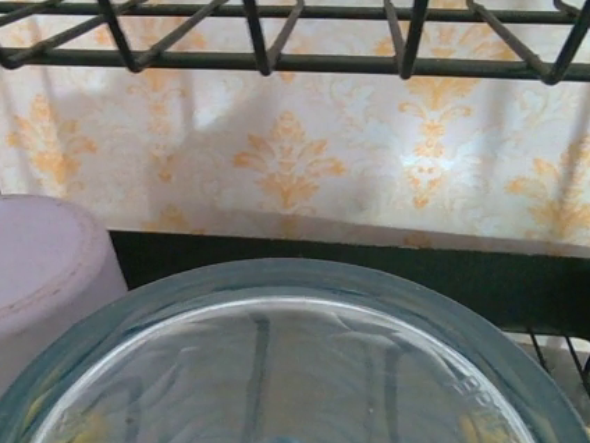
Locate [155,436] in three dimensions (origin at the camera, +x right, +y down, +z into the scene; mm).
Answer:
(-19, 29, 73)

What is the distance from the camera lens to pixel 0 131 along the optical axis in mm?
322

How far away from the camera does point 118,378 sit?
73 millimetres

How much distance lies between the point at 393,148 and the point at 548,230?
90mm

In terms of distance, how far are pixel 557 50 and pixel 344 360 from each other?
20.9cm

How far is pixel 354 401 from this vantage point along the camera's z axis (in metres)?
0.078

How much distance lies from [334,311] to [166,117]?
9.21 inches

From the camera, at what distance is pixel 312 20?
0.823ft

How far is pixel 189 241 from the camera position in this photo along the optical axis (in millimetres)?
291

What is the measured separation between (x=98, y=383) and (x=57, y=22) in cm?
26.0

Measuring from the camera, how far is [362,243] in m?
0.304

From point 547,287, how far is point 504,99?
0.102m

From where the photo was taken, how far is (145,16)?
267 millimetres

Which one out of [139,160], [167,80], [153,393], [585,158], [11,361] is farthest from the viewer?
[139,160]

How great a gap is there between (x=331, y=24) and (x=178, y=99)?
9.0 cm

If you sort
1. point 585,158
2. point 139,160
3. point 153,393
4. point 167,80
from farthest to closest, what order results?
point 139,160 > point 167,80 > point 585,158 > point 153,393

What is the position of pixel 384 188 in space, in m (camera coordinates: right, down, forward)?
(0.047, -0.017, 0.285)

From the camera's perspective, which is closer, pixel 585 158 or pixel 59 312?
pixel 59 312

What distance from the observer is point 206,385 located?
0.254 ft

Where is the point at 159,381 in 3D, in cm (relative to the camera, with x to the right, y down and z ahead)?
(-1.9, 2.2, 7.5)

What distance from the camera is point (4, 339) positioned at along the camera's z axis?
0.107 meters

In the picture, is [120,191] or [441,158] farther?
[120,191]

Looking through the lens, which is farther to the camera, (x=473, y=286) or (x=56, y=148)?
(x=56, y=148)
